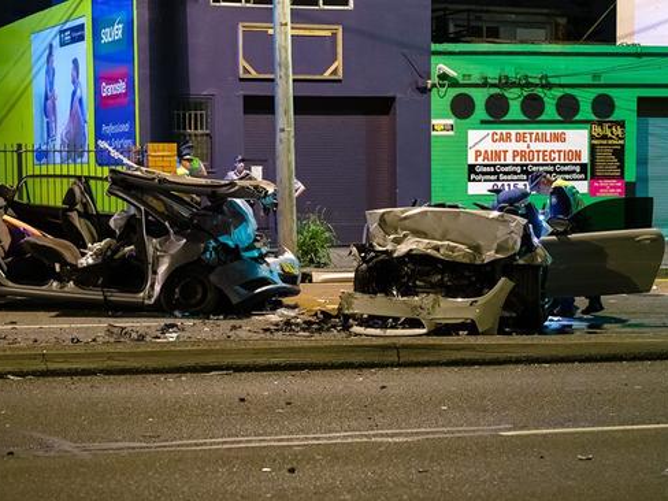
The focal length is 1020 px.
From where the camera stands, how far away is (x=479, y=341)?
27.3 ft

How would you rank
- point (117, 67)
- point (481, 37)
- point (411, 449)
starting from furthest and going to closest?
point (481, 37) → point (117, 67) → point (411, 449)

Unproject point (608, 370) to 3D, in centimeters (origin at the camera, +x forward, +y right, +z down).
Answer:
(808, 214, 93)

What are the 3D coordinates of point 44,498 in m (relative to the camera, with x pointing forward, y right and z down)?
(4.82, -1.38, 1.18)

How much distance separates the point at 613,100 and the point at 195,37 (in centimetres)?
859

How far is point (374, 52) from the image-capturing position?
20028 millimetres

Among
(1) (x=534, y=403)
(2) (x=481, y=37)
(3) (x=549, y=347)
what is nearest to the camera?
(1) (x=534, y=403)

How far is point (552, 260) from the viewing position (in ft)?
32.0

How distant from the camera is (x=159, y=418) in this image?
642cm

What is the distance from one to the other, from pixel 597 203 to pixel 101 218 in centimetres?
521

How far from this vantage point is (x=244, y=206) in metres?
11.0

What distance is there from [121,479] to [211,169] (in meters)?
14.4

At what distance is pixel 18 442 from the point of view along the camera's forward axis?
5811 millimetres

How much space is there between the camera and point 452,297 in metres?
8.79

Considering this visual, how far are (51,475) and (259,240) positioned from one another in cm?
599

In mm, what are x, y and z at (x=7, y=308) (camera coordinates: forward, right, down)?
(11379, -3666, 654)

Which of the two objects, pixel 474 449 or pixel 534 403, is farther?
pixel 534 403

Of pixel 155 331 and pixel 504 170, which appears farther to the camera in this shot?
pixel 504 170

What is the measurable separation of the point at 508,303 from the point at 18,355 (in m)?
4.17

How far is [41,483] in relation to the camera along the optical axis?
16.6 feet

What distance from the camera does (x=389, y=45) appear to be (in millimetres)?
20102

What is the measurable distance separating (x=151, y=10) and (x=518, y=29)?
1000cm

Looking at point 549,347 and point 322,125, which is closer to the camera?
point 549,347
